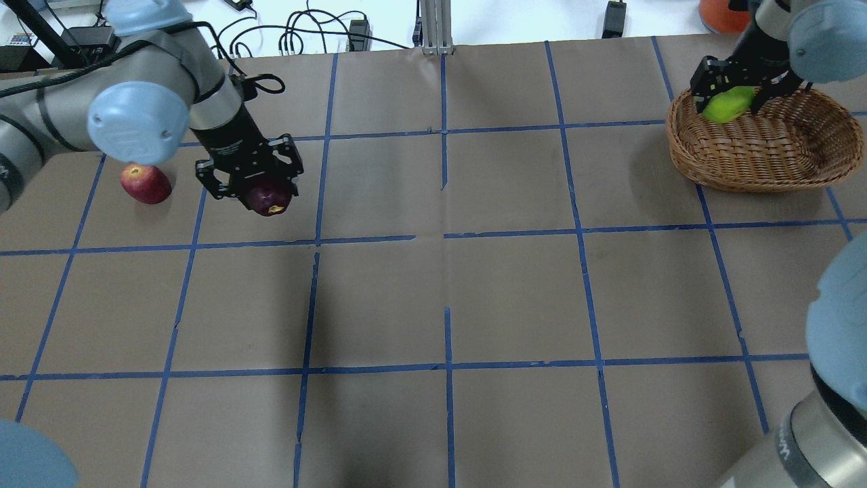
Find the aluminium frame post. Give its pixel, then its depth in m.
(435, 15), 0.972 m
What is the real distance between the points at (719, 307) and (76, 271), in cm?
116.7
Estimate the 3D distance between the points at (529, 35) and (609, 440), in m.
0.936
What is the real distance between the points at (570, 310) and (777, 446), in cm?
48.1
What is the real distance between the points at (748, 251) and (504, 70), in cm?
59.9
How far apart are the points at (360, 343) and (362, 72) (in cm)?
61.0
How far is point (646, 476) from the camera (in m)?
0.704
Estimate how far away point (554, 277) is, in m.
0.839
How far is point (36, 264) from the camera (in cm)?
90.8
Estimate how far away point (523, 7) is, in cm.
122.9
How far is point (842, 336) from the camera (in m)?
0.261
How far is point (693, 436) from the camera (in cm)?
72.4
